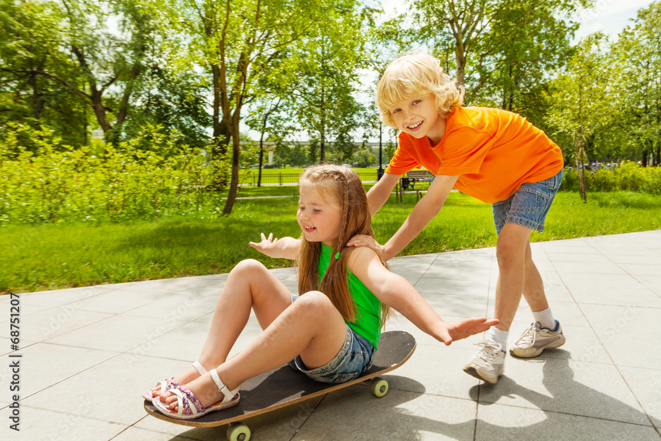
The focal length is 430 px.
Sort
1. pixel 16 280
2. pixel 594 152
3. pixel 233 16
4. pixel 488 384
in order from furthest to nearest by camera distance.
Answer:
pixel 594 152 → pixel 233 16 → pixel 16 280 → pixel 488 384

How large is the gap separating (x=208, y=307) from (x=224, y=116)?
6.60 meters

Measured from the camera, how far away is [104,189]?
351 inches

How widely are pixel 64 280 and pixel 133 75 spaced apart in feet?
49.0

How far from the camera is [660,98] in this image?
20031mm

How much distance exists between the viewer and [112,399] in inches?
85.8

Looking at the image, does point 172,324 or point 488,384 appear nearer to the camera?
point 488,384

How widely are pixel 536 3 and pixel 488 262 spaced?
15.4 m

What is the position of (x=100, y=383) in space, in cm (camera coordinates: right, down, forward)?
(-126, 89, 235)

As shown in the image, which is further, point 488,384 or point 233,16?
point 233,16

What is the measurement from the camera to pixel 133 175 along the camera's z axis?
9.26m

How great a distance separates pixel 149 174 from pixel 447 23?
45.9ft

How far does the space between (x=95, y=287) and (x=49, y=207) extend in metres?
4.94

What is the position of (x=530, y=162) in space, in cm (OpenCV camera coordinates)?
(112, -33, 240)

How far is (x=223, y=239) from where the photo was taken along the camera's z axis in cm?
674

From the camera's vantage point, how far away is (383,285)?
66.3 inches

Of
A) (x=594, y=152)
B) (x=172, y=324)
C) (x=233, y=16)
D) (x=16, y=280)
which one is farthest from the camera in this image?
(x=594, y=152)

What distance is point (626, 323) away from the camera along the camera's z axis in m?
3.09

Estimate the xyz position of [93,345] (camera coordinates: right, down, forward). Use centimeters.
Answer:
(-160, 85, 290)

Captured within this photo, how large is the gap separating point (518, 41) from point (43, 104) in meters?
18.3

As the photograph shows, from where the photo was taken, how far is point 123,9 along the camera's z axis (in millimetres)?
16219

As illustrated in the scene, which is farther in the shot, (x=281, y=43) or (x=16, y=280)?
(x=281, y=43)

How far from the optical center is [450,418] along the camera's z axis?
6.44 feet
